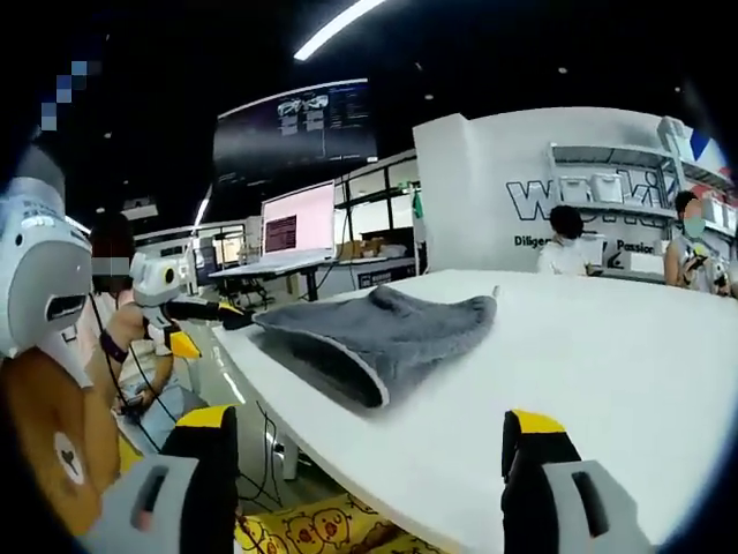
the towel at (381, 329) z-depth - 38.7 cm
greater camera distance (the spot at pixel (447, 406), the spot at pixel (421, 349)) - The spot at pixel (421, 349)
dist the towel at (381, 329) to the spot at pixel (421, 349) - 14.0 cm
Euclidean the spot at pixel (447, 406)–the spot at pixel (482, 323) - 19.9 cm
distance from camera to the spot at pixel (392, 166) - 403.6 cm
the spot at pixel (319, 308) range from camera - 52.9 cm
